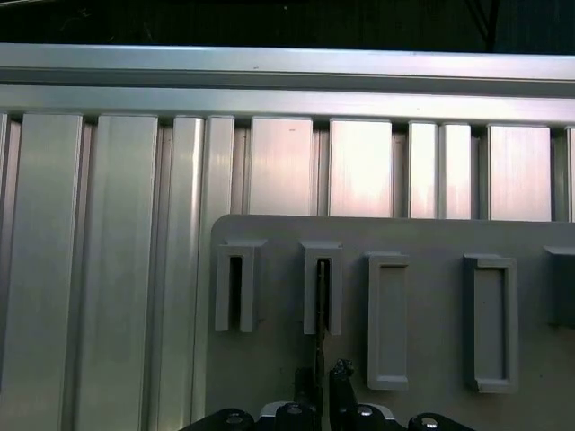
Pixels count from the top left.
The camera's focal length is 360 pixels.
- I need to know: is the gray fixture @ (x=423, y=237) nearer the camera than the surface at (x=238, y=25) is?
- Yes
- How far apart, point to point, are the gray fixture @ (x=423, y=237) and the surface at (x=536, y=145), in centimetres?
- Roughly 7.8 cm in a straight line.
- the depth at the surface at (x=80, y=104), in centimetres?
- 17.9 cm from the camera.
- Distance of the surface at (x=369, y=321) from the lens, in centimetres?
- Roughly 15.7 cm.
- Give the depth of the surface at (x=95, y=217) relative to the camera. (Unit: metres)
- The surface at (x=95, y=217) sits about 0.176 m away.
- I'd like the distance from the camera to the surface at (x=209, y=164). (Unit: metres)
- Roughly 0.178 m from the viewpoint.
